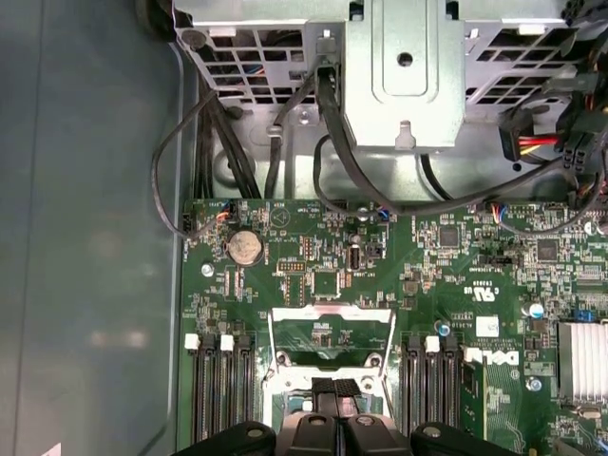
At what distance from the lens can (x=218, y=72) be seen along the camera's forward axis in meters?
0.202

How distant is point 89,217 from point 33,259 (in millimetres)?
32

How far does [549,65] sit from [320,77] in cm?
11.8

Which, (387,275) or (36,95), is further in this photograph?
(387,275)

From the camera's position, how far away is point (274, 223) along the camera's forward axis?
0.760 ft

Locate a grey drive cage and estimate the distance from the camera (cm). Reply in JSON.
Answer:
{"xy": [404, 71], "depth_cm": 15.0}

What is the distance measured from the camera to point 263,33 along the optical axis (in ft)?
0.544

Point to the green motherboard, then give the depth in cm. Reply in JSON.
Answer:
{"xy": [456, 275], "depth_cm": 22.5}

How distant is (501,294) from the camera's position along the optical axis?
0.223m

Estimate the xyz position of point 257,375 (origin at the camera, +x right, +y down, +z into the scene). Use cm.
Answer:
(-2.8, 8.6, 22.5)

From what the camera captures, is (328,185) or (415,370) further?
(328,185)

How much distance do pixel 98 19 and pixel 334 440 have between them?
17.4cm

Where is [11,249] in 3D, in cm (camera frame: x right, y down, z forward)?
(-8.4, 0.5, 10.7)

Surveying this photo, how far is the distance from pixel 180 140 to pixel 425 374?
203 mm

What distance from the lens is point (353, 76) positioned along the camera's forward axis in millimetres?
151

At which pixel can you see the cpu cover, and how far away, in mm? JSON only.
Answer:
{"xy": [332, 312], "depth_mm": 226}

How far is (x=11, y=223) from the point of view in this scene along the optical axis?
0.107 meters

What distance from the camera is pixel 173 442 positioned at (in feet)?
0.732

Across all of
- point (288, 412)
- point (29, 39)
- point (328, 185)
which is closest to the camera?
point (29, 39)

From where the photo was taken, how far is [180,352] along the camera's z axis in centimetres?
22.7
